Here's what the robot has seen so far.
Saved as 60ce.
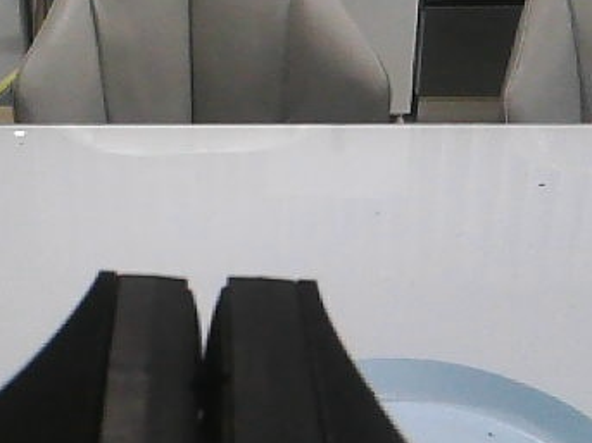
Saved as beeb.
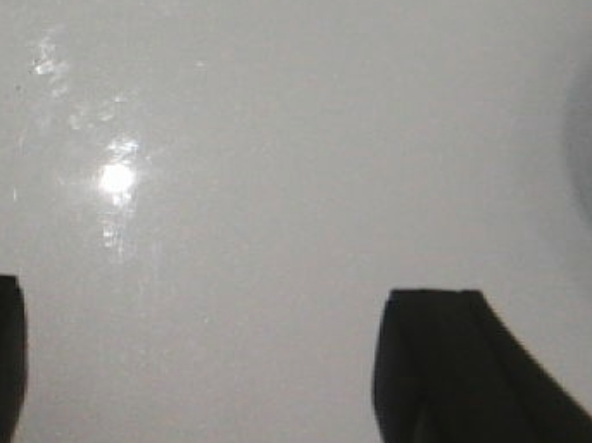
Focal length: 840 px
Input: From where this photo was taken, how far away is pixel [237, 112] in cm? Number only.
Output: 39.8
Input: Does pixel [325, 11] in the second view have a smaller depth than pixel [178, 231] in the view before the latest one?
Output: yes
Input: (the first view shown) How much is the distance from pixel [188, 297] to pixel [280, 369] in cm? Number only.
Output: 2.0
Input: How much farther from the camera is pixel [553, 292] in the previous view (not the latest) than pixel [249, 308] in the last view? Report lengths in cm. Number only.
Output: 22.3
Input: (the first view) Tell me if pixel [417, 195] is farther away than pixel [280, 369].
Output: yes
